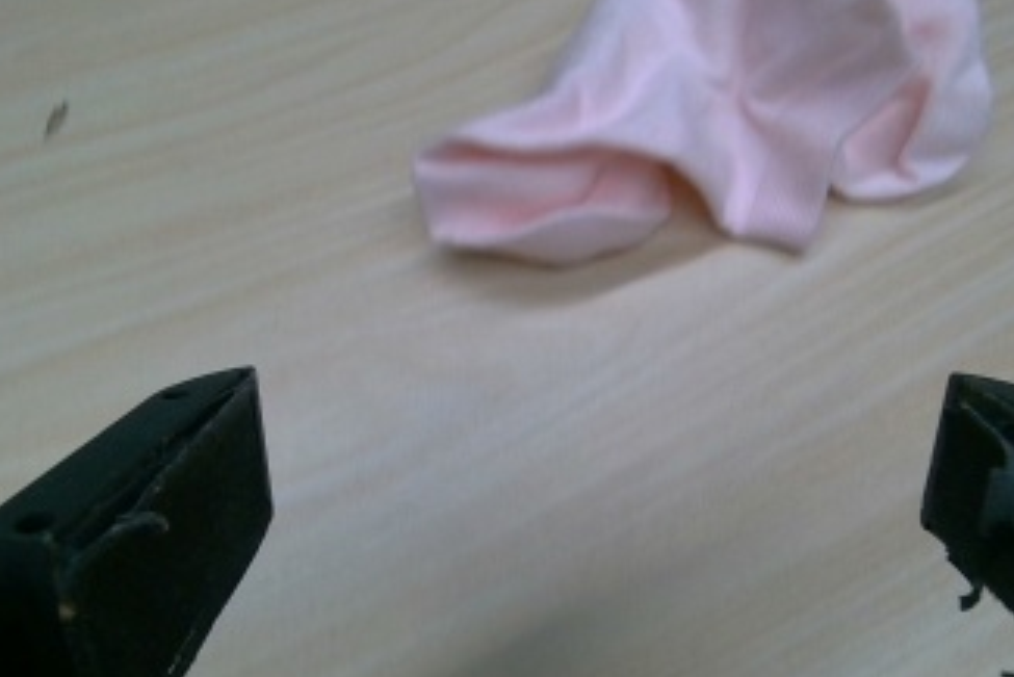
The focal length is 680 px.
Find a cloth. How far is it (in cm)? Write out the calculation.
Location: (731, 110)
Endpoints: (451, 133), (989, 98)
Size in pixels = √((989 − 451)² + (133 − 98)²) = 539 px
Real size ≈ 15.0 cm
Depth = focal length × real size / size in pixels = 680 × 15.0 / 539 = 18.9 cm
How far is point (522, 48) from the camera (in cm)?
23.0
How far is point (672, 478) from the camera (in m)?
0.157
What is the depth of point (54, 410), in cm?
16.7
